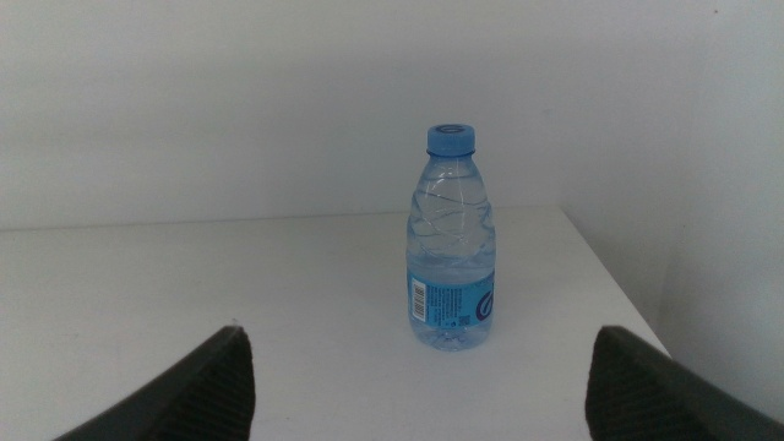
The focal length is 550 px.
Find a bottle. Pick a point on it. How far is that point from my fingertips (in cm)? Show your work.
Where the fingertips would meet: at (422, 367), depth ≈ 11.9 cm
Bottle: at (450, 249), depth ≈ 39.0 cm
Ahead = object depth - fingertip depth = 39.0 - 11.9 = 27.1 cm
Right of the fingertips ≈ 3.5 cm
Down from the fingertips ≈ -1.1 cm
Straight-line distance = sqrt(ahead^2 + right^2 + down^2) = sqrt(27.1^2 + 3.5^2 + (-1.1)^2) = 27.3 cm
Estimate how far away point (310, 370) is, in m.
0.412
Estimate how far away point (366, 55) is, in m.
0.575
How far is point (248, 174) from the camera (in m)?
0.632
